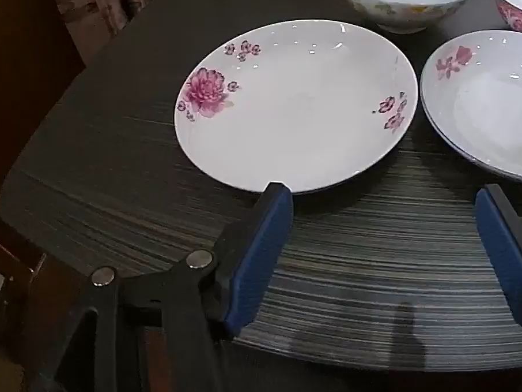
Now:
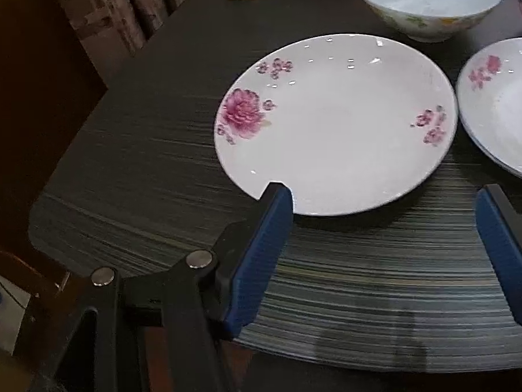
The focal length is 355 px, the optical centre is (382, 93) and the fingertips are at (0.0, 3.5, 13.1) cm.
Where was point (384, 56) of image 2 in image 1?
[348, 42]
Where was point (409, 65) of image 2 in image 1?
[375, 52]
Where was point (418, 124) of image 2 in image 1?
[379, 111]
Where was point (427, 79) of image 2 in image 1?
[392, 67]
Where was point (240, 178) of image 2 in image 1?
[196, 156]
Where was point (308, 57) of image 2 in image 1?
[273, 40]
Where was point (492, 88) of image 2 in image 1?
[460, 79]
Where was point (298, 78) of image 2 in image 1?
[263, 61]
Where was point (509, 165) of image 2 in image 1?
[474, 157]
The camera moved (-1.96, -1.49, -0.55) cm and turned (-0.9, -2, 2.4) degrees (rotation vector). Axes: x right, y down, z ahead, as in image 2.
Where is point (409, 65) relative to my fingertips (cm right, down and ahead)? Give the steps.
In image 1: (375, 52)
Lens distortion: small
With the camera's turn undone = (375, 52) rotated by (0.9, 2, -2.4) degrees = (386, 46)
Shift in x = 386 − 409 = -23 px
Pixels from centre = 386 − 382 = 4 px
Depth = (focal length × move right − pixels from centre × move ahead) ÷ shift = (355 × (-1.96) − 4 × (-0.55)) ÷ (-23) = (-695.8 − (-2.2)) ÷ (-23) = -693.6 ÷ (-23) = 30.2 cm
Right of the camera = (x − centre x) × depth ÷ focal length = (409 − 382) × 30.2 ÷ 355 = 2.3 cm
Down from the camera = (y − centre y) × depth ÷ focal length = (65 − 93) × 30.2 ÷ 355 = -2.4 cm
From the fingertips = (right, down, depth) − fingertips = (2.3, -2.4, 30.2) − (0.0, 3.5, 13.1) = (2.3, -5.9, 17.1) cm
Would the fingertips close on that exact spot? no
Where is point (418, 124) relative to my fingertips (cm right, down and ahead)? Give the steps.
In image 1: (379, 111)
Lens distortion: small
With the camera's turn undone = (379, 111) rotated by (0.9, 2, -2.4) degrees = (392, 105)
Shift in x = 392 − 418 = -26 px
Pixels from centre = 392 − 382 = 10 px
Depth = (focal length × move right − pixels from centre × move ahead) ÷ shift = (355 × (-1.96) − 10 × (-0.55)) ÷ (-26) = (-695.8 − (-5.5)) ÷ (-26) = -690.3 ÷ (-26) = 26.5 cm
Right of the camera = (x − centre x) × depth ÷ focal length = (418 − 382) × 26.5 ÷ 355 = 2.7 cm
Down from the camera = (y − centre y) × depth ÷ focal length = (124 − 93) × 26.5 ÷ 355 = 2.3 cm
From the fingertips = (right, down, depth) − fingertips = (2.7, 2.3, 26.5) − (0.0, 3.5, 13.1) = (2.7, -1.2, 13.4) cm
Would the fingertips close on that exact spot? no
